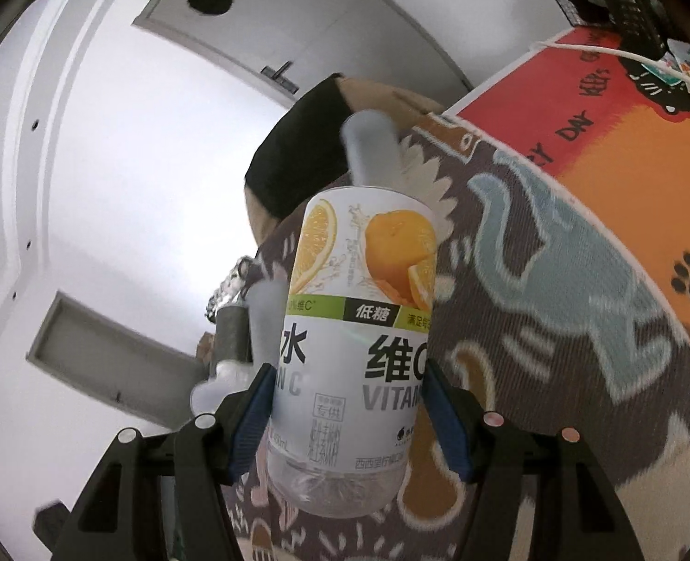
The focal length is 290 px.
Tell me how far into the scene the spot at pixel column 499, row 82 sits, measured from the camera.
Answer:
About 31.1 cm.
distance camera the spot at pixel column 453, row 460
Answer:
The spot at pixel column 453, row 460 sits about 7.0 cm away.
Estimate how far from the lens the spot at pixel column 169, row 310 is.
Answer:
Looks like 236.1 cm.
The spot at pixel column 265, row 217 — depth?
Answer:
About 63.5 cm.
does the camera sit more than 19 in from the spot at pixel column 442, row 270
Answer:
No
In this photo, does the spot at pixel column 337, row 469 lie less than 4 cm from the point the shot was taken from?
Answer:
No
